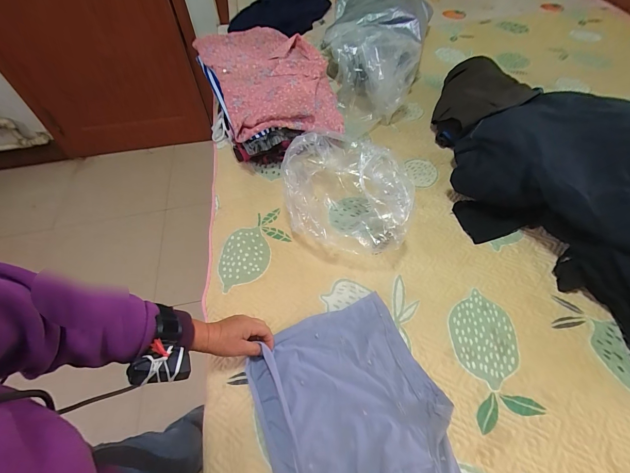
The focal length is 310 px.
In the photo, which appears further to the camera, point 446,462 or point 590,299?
point 590,299

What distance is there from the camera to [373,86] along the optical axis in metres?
1.002

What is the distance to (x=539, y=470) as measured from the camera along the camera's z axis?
18.09 inches

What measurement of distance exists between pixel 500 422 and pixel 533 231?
43.5 centimetres

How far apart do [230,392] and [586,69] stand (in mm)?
1642

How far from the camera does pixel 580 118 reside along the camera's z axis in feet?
2.376

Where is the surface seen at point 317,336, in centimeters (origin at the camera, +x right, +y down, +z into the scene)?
(0.4, 18.2, 56.9)

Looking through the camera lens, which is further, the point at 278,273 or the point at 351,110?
the point at 351,110

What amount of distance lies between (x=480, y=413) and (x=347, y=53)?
3.167ft

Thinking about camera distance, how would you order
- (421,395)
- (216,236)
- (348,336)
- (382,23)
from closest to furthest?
(421,395) → (348,336) → (216,236) → (382,23)

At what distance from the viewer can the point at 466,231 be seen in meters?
0.718

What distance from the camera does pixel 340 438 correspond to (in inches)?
19.01

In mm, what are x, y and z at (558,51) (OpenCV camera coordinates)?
(1011, -769, 1298)

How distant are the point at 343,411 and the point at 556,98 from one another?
3.064 feet

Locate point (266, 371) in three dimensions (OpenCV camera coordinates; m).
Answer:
(-0.083, 0.228, 0.528)

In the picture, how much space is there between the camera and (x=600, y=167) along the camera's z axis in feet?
1.986

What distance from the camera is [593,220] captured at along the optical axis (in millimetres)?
570

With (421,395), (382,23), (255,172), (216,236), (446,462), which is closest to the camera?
(446,462)

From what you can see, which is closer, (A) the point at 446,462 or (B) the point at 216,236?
(A) the point at 446,462

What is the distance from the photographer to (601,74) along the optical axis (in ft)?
3.846

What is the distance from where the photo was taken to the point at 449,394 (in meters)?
0.520

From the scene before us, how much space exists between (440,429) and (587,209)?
18.51 inches

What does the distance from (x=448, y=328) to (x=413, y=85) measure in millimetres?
967
